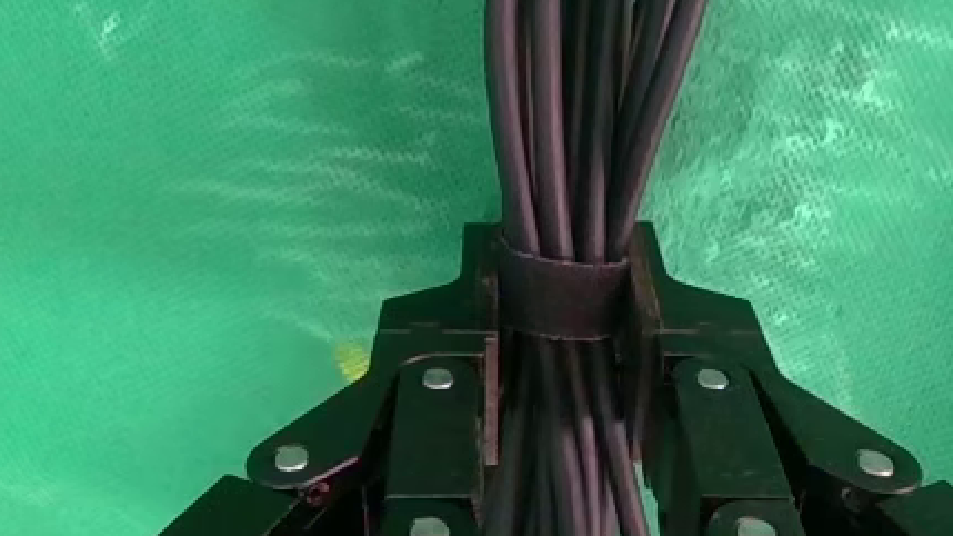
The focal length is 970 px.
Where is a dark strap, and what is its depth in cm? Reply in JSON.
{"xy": [560, 299], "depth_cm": 14.5}
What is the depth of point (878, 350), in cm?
17.0
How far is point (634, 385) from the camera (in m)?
0.140
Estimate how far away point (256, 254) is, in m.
0.175
